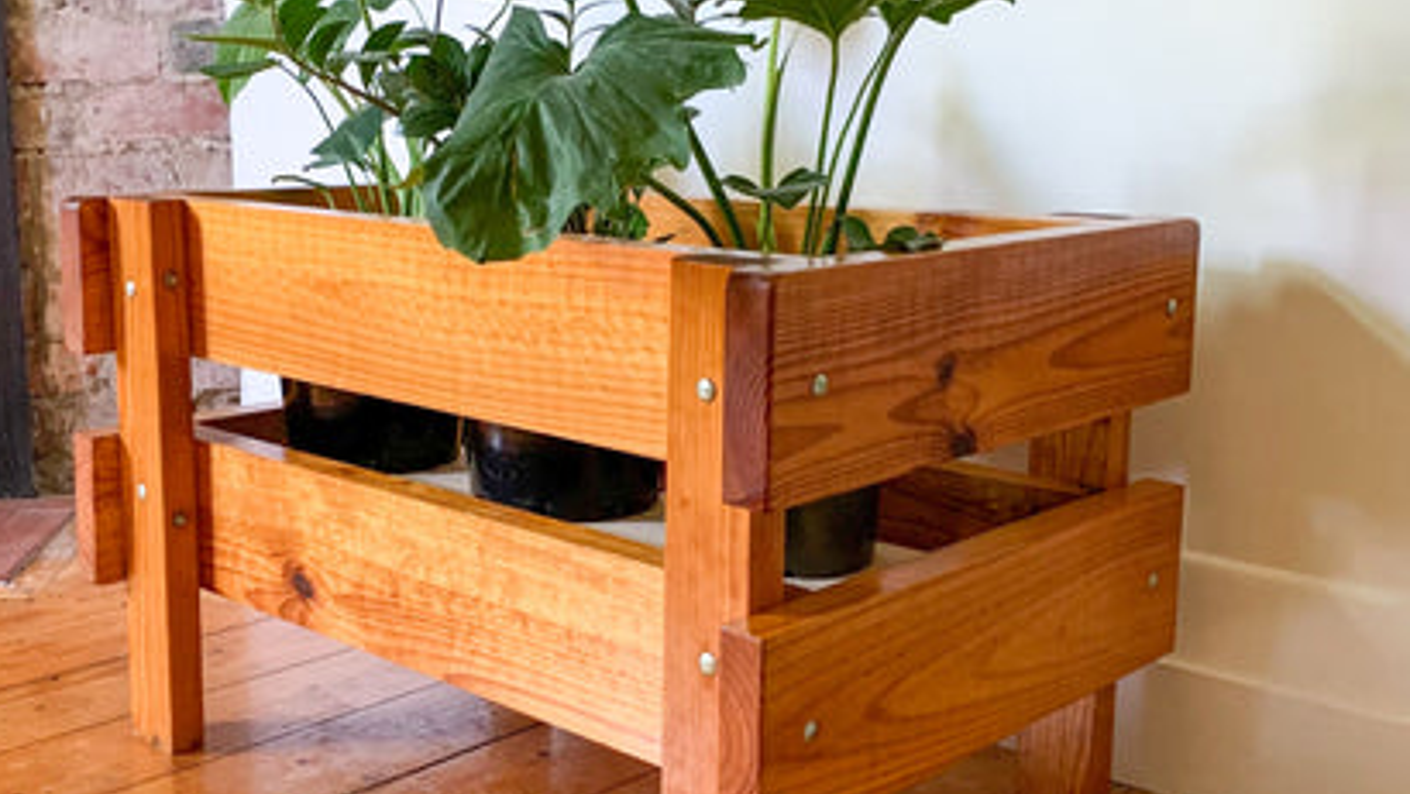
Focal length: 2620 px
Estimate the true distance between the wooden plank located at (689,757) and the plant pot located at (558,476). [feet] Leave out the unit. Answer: 1.1
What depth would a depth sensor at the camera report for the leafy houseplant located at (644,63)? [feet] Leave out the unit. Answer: 6.0
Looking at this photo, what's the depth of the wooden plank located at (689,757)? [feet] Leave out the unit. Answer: 6.2
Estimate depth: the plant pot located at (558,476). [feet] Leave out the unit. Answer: 7.0
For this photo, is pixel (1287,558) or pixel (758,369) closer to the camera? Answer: pixel (758,369)
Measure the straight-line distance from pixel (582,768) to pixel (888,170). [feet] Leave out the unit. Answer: 2.1
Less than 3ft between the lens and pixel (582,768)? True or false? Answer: False
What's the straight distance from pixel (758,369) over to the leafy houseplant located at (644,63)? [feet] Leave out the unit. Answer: 0.8
